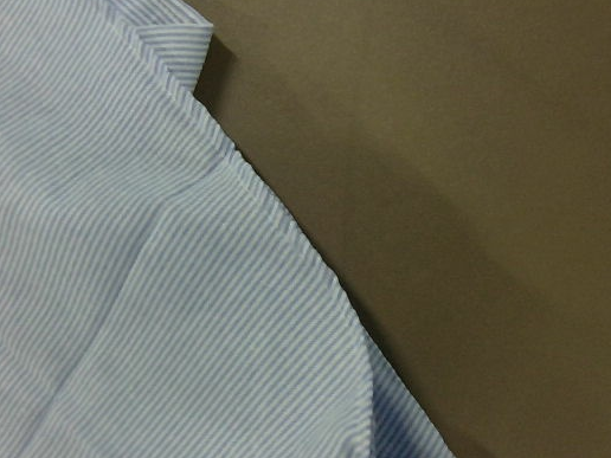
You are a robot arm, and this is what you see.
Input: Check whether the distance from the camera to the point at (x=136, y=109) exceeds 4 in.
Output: yep
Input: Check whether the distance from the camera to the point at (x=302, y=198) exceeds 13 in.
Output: nope
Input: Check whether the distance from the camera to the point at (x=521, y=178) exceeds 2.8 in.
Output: yep
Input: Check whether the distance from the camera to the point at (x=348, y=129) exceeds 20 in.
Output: nope
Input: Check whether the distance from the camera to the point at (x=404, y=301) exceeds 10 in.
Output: nope
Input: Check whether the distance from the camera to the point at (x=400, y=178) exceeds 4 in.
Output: yep
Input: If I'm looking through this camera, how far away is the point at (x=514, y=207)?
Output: around 7.0 in
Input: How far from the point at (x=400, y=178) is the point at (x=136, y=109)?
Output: around 3.8 in
